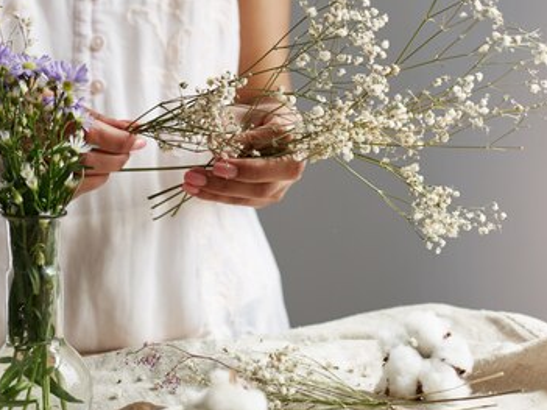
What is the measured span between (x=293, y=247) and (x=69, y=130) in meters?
1.35

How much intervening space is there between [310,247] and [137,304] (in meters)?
0.80

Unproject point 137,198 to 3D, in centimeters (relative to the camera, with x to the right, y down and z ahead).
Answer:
(-19, -1, 158)

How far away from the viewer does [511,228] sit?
214 cm

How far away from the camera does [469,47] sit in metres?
2.14

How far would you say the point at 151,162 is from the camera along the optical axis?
1626 millimetres

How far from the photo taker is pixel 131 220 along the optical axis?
5.19ft

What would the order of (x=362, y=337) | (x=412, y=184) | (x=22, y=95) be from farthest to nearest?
(x=362, y=337) > (x=412, y=184) > (x=22, y=95)

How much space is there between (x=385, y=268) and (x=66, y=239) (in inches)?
34.6

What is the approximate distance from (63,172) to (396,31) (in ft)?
4.29

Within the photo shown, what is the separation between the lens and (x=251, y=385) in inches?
43.6

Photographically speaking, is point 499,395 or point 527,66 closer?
point 499,395

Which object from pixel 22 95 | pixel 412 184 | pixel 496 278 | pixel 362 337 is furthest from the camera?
pixel 496 278

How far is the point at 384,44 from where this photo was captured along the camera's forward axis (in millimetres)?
1093

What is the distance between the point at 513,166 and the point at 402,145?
3.46 feet

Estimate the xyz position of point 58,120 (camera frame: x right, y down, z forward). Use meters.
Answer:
(-0.18, -0.07, 0.98)

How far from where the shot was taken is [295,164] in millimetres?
1277

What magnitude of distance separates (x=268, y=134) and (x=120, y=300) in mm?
458

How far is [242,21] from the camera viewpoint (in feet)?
5.71

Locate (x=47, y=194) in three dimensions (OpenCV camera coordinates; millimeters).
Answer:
(-196, -9, 996)

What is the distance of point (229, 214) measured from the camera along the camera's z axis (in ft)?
5.58

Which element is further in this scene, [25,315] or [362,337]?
[362,337]

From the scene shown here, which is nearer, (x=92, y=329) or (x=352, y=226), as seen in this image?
(x=92, y=329)
